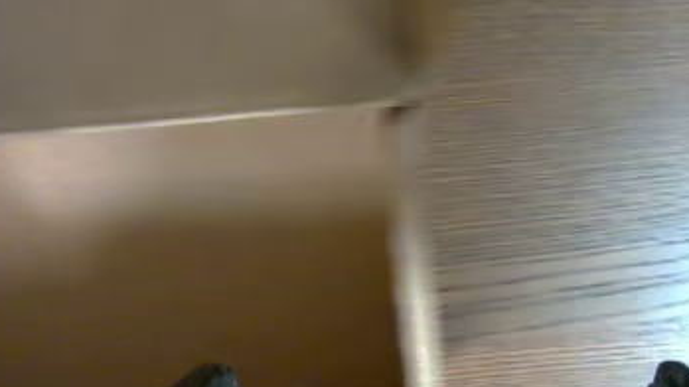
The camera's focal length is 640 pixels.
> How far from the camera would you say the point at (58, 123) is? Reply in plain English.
It's roughly 21.1 cm from the lens.
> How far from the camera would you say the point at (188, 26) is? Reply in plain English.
It's roughly 19.6 cm from the lens.
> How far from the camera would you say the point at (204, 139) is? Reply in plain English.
It's roughly 20.9 cm from the lens.
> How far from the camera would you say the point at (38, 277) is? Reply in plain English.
It's roughly 23.3 cm from the lens.
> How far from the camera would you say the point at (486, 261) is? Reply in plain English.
It's roughly 21.9 cm from the lens.
